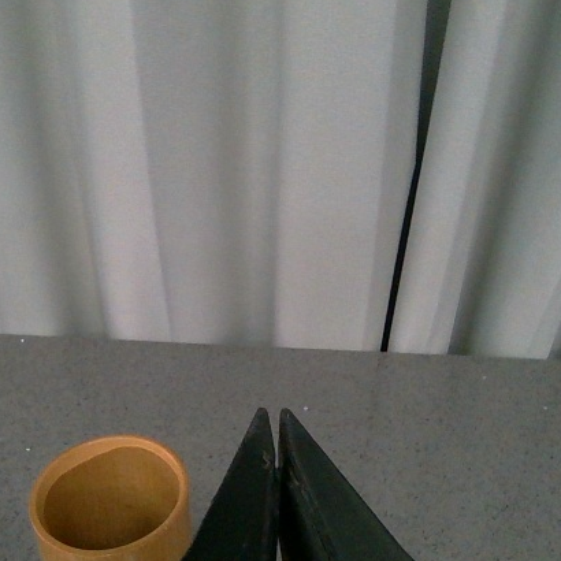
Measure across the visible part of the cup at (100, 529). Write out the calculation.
Real span ~ 7.5 cm
Opposite edges: (36, 533), (189, 525)
Apparent span = sqrt((189 - 36)**2 + (533 - 525)**2) = 153 px
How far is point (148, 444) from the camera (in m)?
0.310
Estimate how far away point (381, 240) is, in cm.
54.8
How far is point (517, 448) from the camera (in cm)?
48.5
